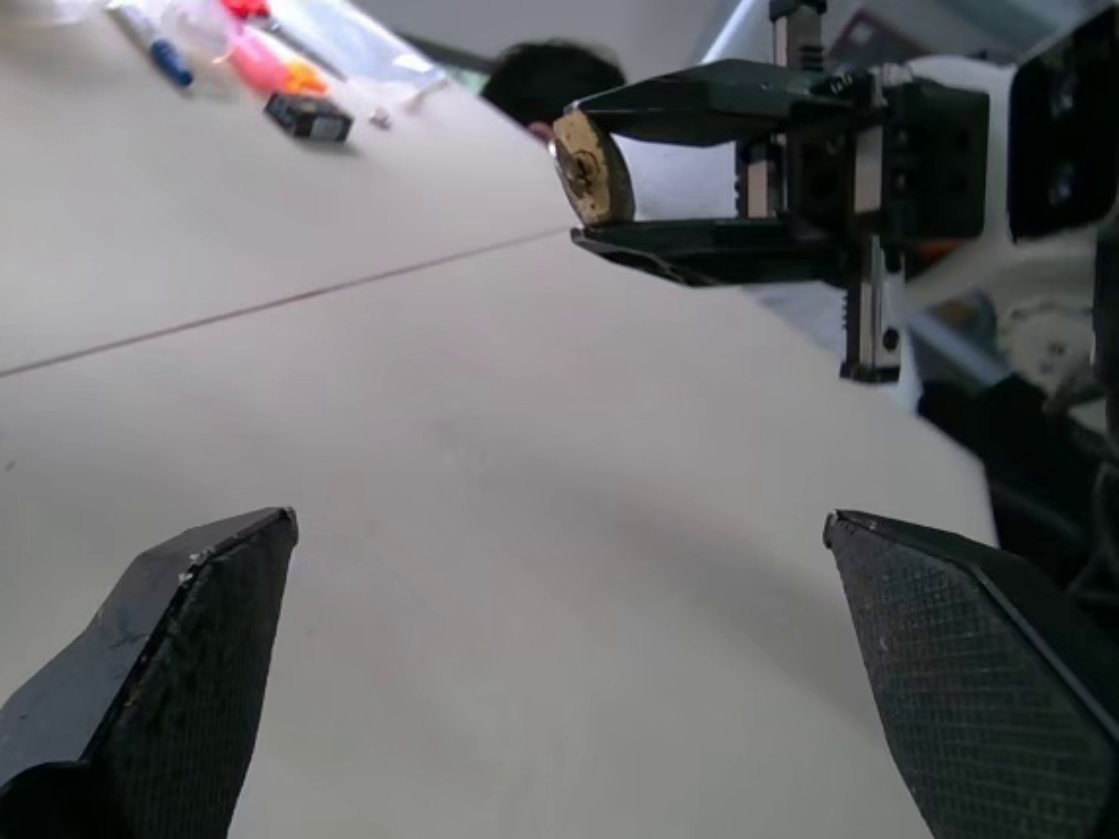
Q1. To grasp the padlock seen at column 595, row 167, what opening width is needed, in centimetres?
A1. roughly 1.5 cm

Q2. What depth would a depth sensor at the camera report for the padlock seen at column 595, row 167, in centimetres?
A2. I'd say 18.0 cm.

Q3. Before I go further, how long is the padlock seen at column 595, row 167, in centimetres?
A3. About 2.8 cm, I think.

